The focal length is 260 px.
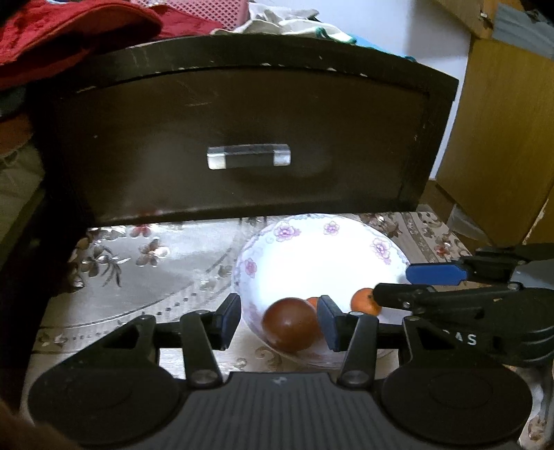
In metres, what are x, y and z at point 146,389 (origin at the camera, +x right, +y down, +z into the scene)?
(-0.032, 0.036, 0.049)

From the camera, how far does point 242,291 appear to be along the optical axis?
223 mm

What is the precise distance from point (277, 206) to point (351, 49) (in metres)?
0.216

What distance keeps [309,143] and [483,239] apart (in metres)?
0.711

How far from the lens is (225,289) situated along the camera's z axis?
0.257 meters

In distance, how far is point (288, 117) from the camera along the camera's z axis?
25.7cm

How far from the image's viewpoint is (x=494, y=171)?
1.798 feet

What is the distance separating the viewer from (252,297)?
9.10 inches

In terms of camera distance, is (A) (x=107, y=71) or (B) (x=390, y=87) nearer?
(A) (x=107, y=71)

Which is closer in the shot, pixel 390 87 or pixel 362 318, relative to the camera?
pixel 362 318

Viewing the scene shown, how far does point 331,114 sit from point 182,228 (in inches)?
8.83

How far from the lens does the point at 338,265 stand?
27.8 cm

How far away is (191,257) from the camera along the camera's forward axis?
0.927ft

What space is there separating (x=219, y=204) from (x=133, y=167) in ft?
0.391

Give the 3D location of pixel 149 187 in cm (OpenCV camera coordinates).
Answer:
(-15.8, -6.4, 28.3)

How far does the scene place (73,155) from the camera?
22.8 cm

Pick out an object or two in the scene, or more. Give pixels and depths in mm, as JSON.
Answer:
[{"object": "tomato", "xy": [291, 323], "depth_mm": 169}]

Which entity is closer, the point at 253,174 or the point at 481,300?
the point at 481,300
